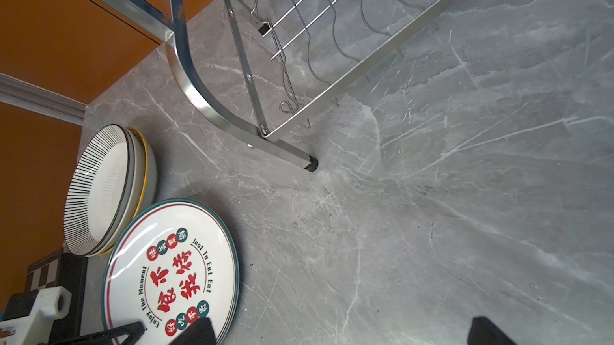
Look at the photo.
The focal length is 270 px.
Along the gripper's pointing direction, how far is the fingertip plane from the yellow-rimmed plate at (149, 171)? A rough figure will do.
Roughly 31 cm.
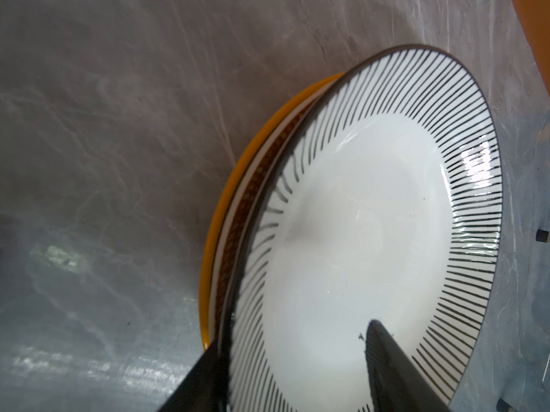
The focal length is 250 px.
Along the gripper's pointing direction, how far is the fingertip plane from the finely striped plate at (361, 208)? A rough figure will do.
Roughly 7 cm.
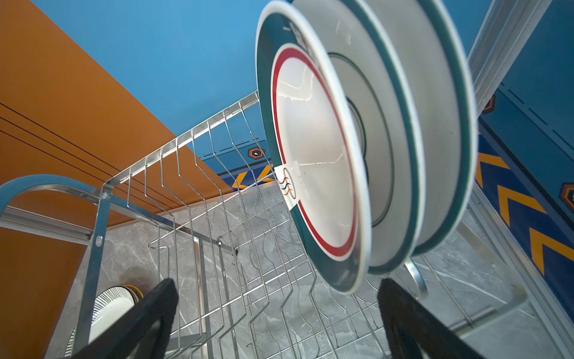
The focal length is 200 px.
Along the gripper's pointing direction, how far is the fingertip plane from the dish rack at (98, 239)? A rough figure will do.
Roughly 10 cm.
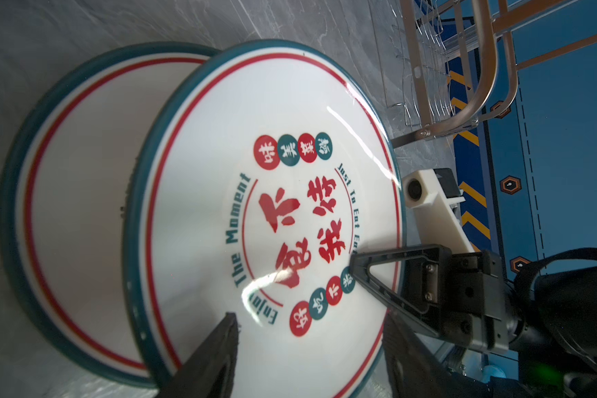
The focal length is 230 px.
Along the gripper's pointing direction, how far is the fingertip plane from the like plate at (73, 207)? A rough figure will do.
Roughly 3 cm.
